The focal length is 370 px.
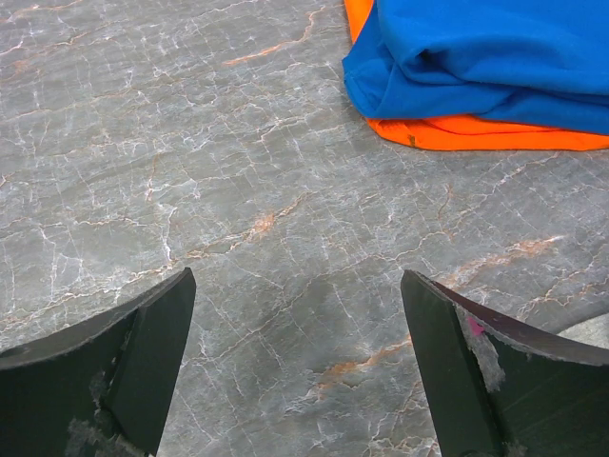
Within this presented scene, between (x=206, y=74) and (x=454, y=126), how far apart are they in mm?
205

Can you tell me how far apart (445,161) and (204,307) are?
18.7 centimetres

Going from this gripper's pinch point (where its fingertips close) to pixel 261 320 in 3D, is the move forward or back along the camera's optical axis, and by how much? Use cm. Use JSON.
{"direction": "forward", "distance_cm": 5.8}

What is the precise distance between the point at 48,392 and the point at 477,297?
20.4 centimetres

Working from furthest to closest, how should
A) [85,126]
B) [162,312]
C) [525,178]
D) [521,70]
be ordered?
[85,126]
[525,178]
[521,70]
[162,312]

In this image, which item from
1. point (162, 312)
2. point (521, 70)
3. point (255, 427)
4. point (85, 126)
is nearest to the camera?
point (162, 312)

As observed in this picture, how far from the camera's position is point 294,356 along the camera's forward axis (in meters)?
0.196

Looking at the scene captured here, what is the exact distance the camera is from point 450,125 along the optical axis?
0.258 metres

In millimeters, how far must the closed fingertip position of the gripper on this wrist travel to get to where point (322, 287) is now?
69

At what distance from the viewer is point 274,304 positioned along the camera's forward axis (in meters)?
0.211

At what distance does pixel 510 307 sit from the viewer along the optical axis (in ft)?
0.675

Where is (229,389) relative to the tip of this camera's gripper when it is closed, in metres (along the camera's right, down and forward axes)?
(-0.035, 0.061, 0.040)

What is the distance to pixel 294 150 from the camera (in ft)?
0.879

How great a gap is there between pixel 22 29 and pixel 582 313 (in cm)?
51.2

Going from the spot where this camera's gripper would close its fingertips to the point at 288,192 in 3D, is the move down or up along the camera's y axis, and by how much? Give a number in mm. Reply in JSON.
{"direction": "up", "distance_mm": 45}

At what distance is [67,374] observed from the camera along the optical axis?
0.229ft

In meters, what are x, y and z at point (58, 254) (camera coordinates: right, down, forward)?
(-0.153, 0.016, 0.231)

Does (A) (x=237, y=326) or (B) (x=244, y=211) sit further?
(B) (x=244, y=211)

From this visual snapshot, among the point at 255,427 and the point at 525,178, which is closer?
the point at 255,427

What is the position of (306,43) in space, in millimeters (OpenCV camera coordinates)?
(4, -167, 332)

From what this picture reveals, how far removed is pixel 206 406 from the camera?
0.608 feet

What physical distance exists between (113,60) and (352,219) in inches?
10.35

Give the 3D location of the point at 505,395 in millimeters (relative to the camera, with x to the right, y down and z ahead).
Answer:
(42, 34, 76)

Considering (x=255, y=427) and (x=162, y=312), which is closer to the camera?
(x=162, y=312)

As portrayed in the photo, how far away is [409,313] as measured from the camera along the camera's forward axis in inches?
5.65

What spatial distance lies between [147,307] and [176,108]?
23.0cm

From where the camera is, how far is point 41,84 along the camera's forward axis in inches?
12.39
